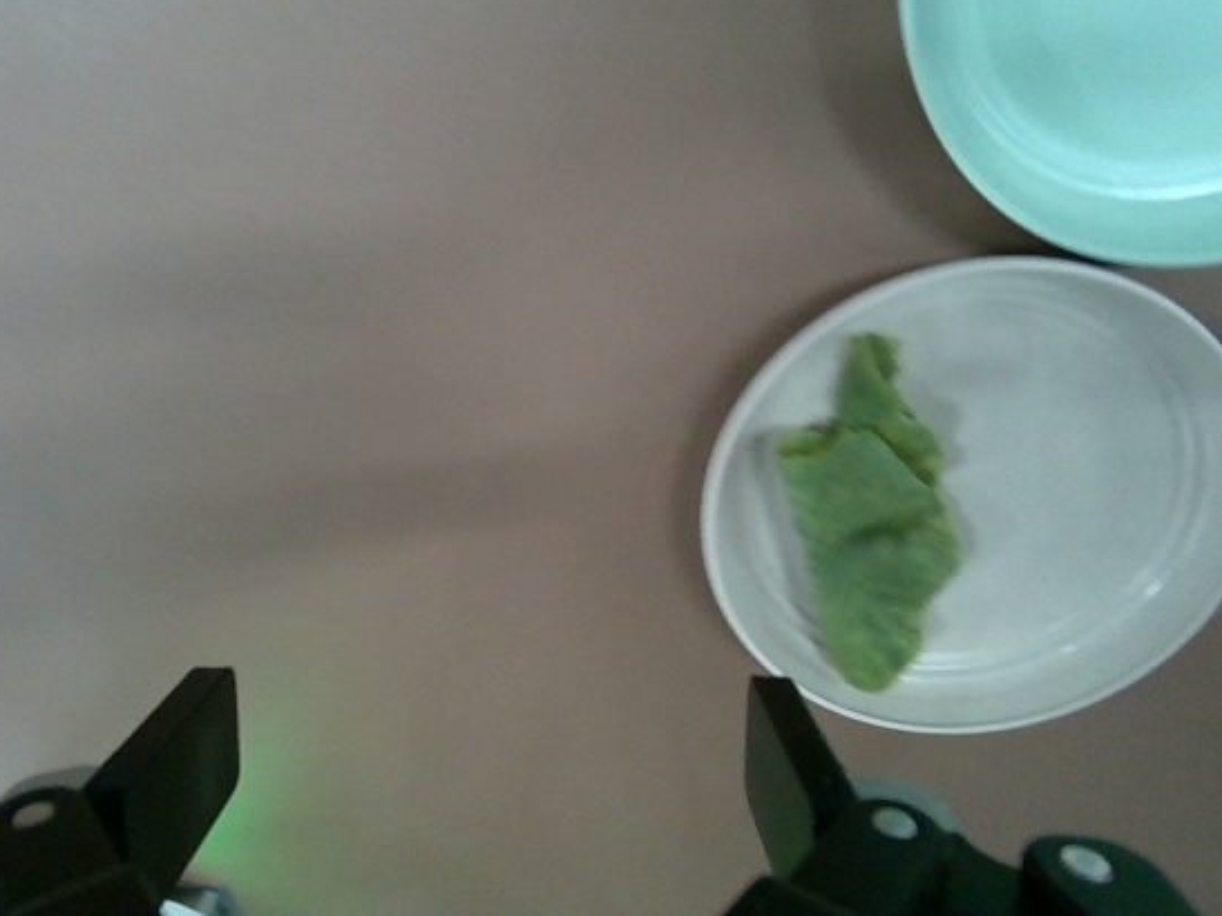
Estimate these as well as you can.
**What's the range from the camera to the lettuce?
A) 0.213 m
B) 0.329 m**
B

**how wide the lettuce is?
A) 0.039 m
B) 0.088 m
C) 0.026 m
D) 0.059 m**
D

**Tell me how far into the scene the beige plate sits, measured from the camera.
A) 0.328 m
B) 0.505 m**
A

